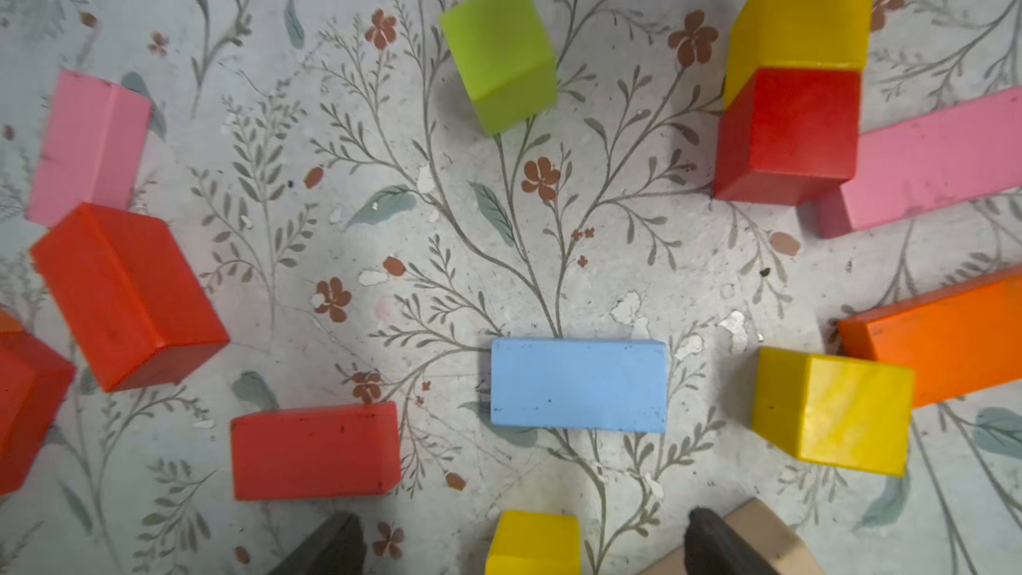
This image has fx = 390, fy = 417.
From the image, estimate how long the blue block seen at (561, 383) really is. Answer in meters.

The physical length of the blue block seen at (561, 383) comes to roughly 0.059 m.

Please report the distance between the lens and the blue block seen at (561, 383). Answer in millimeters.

The distance between the lens and the blue block seen at (561, 383) is 135 mm.

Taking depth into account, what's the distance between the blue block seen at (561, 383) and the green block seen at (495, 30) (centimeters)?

The distance of the blue block seen at (561, 383) from the green block seen at (495, 30) is about 11.0 cm.

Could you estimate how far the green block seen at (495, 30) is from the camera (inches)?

From the viewpoint of this photo, the green block seen at (495, 30) is 5.0 in away.

